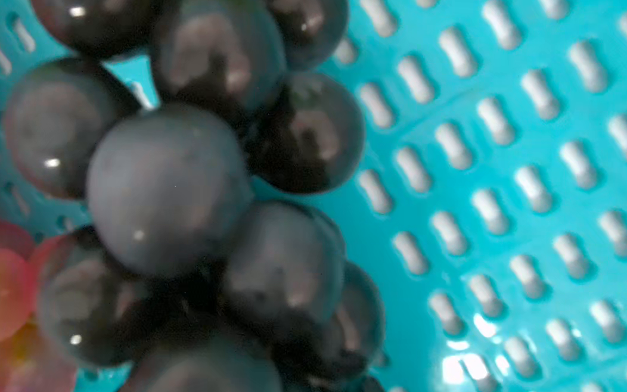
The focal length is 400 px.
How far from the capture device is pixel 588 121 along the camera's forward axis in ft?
0.309

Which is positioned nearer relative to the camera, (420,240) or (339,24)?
(339,24)

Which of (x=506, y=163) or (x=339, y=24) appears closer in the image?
(x=339, y=24)

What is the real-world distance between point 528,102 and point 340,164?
5.0 centimetres

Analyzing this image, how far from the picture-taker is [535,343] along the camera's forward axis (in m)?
0.104

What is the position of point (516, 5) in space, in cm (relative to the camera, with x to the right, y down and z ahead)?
(4.1, -3.7, 9.1)

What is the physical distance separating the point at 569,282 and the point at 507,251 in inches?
0.57

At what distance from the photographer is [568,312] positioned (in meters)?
0.102

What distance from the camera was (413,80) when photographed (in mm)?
94

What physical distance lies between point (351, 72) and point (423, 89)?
16 millimetres

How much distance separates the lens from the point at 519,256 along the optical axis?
0.100 meters

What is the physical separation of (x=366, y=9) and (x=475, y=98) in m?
0.030

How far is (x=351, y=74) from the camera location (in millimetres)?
94

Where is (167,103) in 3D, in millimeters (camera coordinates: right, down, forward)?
(-22, -13, 58)

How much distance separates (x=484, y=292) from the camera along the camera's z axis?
10.2 cm

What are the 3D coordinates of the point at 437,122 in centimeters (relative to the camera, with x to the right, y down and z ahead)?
(2.7, -1.6, 9.5)

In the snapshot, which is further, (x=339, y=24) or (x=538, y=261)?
(x=538, y=261)

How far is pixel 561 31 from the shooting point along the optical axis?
0.091 meters

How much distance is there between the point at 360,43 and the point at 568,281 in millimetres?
69

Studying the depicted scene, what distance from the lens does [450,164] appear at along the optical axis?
0.319 feet

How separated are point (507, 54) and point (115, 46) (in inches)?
3.13
